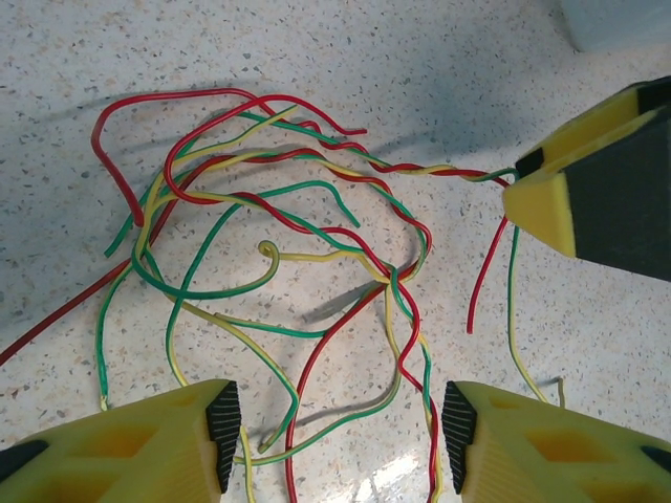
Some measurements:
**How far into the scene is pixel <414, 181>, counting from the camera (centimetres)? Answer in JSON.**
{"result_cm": 26.1}

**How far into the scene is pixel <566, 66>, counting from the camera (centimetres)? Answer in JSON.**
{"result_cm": 35.2}

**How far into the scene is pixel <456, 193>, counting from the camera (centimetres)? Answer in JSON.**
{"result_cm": 27.3}

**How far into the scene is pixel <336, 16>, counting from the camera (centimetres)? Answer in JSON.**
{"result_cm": 26.3}

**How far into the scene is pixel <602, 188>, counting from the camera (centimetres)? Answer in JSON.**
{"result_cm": 14.4}

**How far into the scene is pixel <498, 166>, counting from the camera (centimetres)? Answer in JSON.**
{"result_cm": 29.4}

